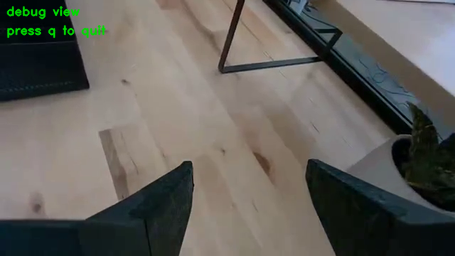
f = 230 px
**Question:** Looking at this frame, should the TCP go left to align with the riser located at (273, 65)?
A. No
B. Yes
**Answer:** A

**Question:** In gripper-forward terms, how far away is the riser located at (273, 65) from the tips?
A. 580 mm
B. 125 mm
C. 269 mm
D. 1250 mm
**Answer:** C

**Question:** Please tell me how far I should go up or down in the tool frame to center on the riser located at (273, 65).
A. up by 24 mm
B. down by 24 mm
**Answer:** A

